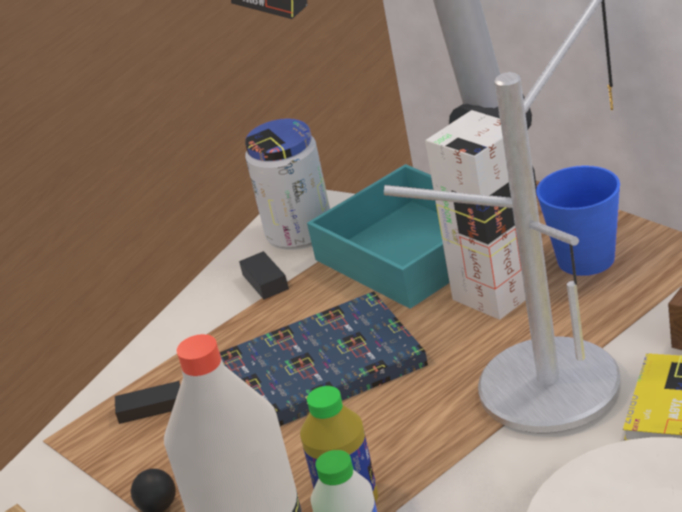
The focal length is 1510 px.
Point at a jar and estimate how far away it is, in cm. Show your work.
Position in the image: (286, 180)
Endpoints: (273, 120), (304, 246)
Size in the image = sqrt((304 - 273)^2 + (246 - 120)^2) = 130 px
Physical size ≈ 15.2 cm
Depth = focal length * physical size / size in the image = 1510 * 15.2 / 130 = 176.6 cm
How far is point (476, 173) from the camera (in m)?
1.50
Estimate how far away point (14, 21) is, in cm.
473.5
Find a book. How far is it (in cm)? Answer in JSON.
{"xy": [326, 355], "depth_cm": 156.9}
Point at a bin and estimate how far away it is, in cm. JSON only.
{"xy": [387, 237], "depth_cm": 176.8}
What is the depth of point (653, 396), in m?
1.43
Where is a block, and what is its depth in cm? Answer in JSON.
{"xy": [146, 402], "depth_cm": 156.4}
